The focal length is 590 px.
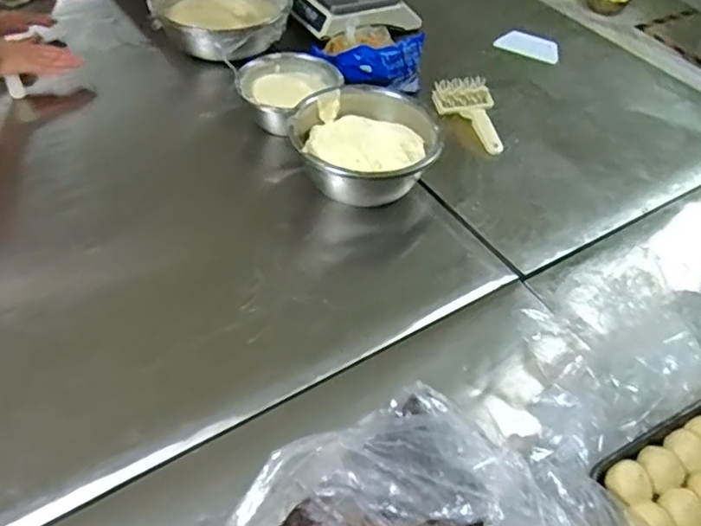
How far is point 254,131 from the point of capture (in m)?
1.17

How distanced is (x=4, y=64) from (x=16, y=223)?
0.39 meters

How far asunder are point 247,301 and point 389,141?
40.2 cm

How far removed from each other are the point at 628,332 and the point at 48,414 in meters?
0.71

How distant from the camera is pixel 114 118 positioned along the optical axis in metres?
1.17

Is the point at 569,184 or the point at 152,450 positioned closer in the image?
the point at 152,450

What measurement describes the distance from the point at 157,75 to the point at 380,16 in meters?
0.52

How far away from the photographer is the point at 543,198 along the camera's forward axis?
3.474 feet

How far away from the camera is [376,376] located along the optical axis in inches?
30.52

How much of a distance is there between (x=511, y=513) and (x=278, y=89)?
88.7 centimetres

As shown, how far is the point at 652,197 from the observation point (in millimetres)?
1066

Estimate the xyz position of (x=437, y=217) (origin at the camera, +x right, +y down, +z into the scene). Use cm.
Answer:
(14.8, -7.8, 100.4)

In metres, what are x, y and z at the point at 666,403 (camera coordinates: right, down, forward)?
(0.370, 0.165, 0.688)

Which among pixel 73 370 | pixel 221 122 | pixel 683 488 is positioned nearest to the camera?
pixel 683 488

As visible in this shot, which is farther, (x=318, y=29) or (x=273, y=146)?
(x=318, y=29)

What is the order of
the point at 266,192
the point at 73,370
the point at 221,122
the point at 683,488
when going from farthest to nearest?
the point at 221,122, the point at 266,192, the point at 73,370, the point at 683,488

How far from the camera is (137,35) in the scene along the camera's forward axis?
4.362 feet

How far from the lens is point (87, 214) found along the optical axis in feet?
3.04

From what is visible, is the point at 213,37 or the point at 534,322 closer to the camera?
the point at 534,322

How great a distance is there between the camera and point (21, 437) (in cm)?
67.1

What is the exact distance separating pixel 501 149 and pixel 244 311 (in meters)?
0.62

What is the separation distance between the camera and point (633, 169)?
3.723ft

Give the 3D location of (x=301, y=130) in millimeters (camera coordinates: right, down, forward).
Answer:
(-87, -236, 1043)
